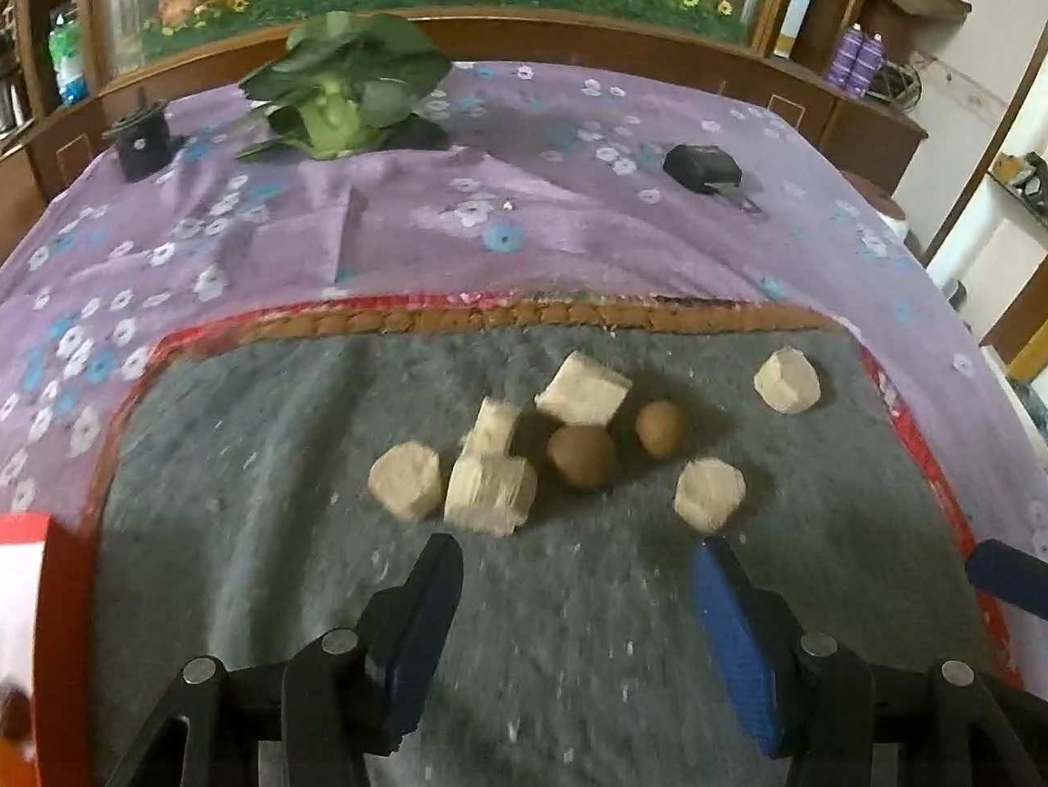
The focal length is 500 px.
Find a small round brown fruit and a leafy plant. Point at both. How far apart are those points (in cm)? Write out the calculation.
Small round brown fruit: at (580, 452), depth ≈ 16.7 cm
Leafy plant: at (349, 80), depth ≈ 25.3 cm
Difference in the image plane ≈ 28.7 cm
Depth difference = 25.3 - 16.7 = 8.6 cm
Total distance = √(difference in the image plane² + depth difference²) = √(28.7² + 8.6²) = 30.0 cm
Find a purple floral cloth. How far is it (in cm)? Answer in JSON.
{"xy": [552, 191], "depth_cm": 27.8}
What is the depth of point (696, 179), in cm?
33.4
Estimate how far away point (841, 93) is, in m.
1.015
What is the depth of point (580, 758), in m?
0.126
